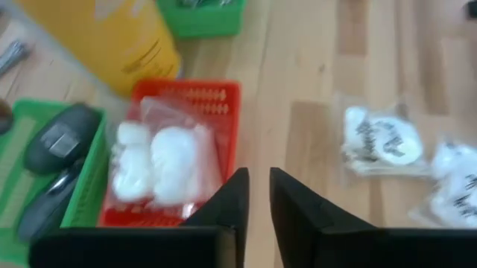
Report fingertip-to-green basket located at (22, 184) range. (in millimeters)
That's about 304 mm.
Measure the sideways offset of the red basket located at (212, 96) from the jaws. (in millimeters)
40 mm left or so.
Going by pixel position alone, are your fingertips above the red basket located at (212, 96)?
No.
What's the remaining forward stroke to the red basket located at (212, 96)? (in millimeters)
163 mm along the approach axis.
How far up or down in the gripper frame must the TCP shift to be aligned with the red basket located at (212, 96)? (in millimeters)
Nudge it 7 mm up.
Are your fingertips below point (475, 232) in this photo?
No.
